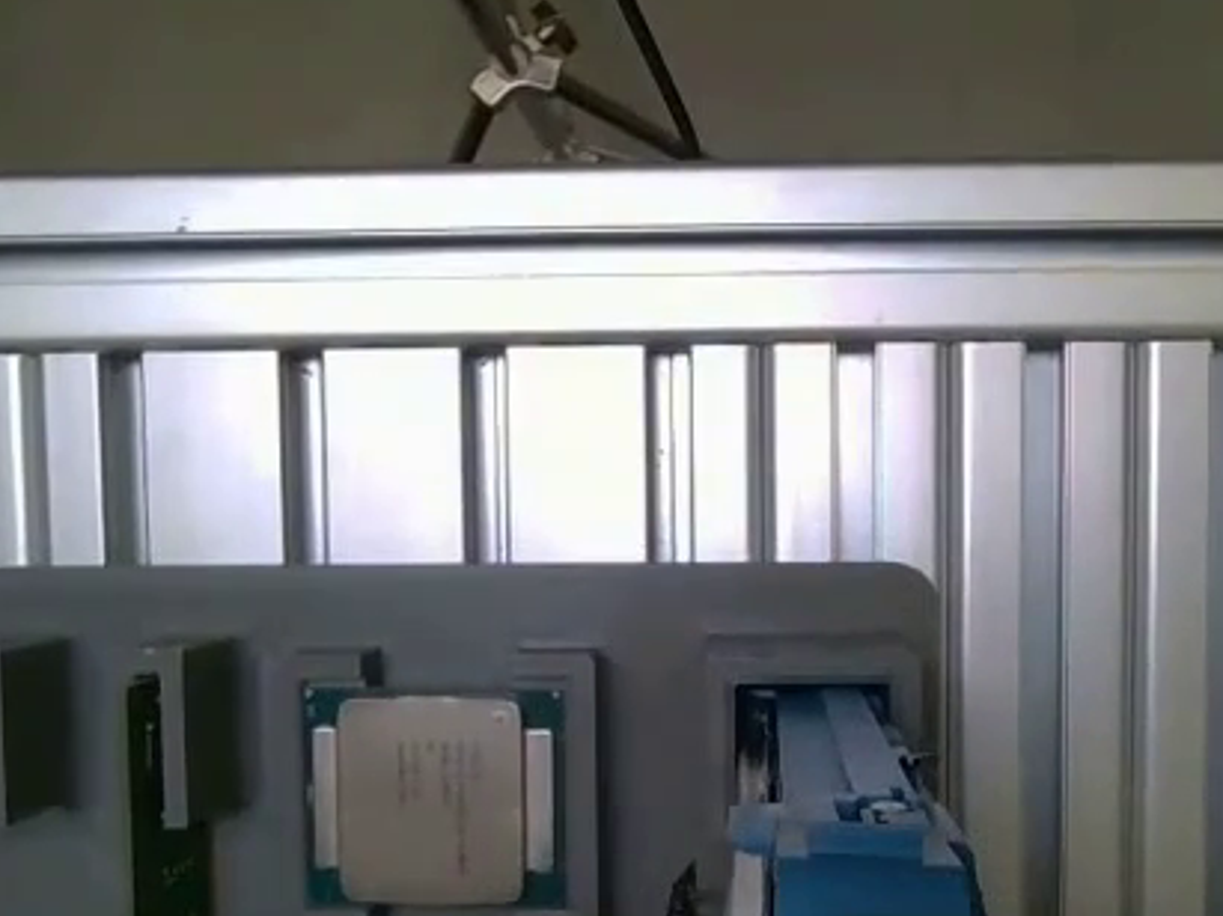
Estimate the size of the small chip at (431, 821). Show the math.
Physical span ≈ 4.2 cm
Edges: (431, 697), (431, 905)
Apparent span = 905 − 697 = 208 px
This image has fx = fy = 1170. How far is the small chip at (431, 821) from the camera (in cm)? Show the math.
Depth = focal length × physical span / apparent span = 1170 × 4.2 / 208 = 23.6 cm
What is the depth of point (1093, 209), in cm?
24.5
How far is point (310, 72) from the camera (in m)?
1.038
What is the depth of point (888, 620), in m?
0.243
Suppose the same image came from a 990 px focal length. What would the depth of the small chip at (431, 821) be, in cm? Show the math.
Depth = focal length × physical span / apparent span = 990 × 4.2 / 208 = 20.0 cm
